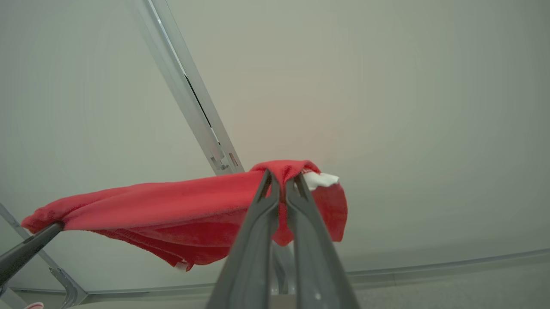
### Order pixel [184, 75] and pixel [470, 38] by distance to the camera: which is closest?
pixel [470, 38]

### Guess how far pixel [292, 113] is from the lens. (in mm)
420

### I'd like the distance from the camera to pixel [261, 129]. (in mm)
445

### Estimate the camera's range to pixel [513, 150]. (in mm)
370

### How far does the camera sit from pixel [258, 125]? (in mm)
442

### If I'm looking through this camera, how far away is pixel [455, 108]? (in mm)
363

